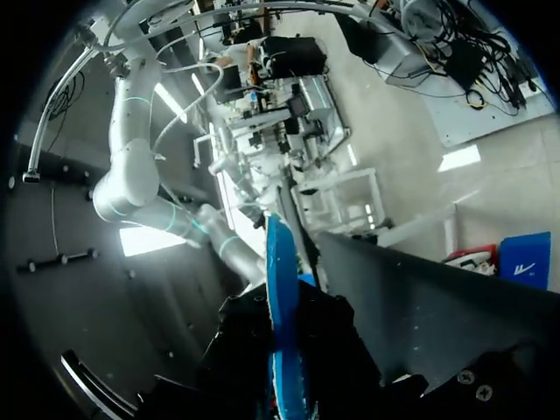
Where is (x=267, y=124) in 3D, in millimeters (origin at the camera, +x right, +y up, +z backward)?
(-208, 1016, -1887)

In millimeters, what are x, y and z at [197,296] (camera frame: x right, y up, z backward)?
(-1895, -1727, -3362)

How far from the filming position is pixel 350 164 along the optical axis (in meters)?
1.760

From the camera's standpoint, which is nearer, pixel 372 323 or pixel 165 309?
pixel 372 323

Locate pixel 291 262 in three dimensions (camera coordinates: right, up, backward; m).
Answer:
(0.003, -0.025, -0.098)

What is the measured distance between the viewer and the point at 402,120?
2.809 ft

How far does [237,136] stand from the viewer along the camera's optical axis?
1891 millimetres

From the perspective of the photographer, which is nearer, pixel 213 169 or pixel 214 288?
pixel 213 169

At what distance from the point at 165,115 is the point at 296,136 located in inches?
119.72

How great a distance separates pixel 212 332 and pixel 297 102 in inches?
176.36

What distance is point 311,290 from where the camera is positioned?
3.78 inches

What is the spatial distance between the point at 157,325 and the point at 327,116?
12.100ft

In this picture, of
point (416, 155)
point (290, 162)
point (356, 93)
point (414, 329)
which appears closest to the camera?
point (414, 329)

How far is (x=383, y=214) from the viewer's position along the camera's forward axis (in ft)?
4.535

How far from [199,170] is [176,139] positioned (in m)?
1.176

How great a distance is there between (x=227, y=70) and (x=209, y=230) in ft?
5.830

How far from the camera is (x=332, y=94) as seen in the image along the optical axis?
5.064 feet

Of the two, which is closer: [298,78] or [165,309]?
[298,78]

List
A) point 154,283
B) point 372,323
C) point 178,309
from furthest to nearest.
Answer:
1. point 178,309
2. point 154,283
3. point 372,323

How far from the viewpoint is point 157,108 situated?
275.3cm

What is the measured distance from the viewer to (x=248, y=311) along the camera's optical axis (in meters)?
0.081

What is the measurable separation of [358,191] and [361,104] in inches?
32.84

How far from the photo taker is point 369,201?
153.8cm
